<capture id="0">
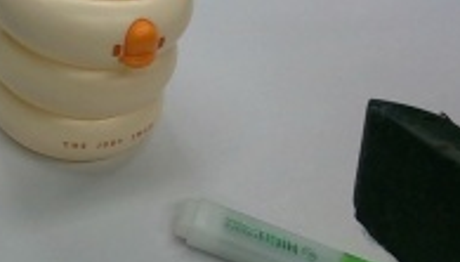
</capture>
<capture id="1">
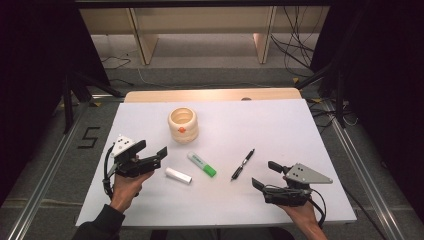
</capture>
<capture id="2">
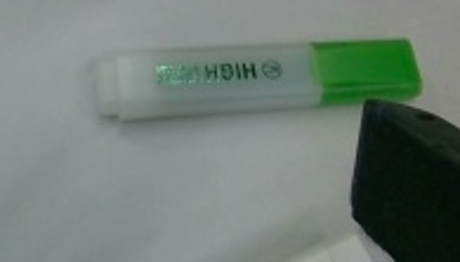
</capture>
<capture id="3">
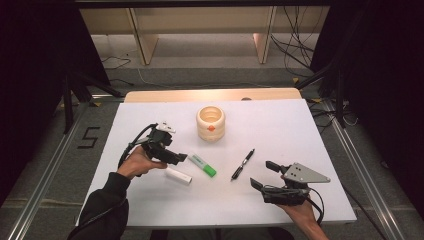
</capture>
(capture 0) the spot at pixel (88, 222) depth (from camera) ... 24.5 cm
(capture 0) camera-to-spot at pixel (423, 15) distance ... 53.8 cm
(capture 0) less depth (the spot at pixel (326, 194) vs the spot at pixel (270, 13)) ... The spot at pixel (326, 194)
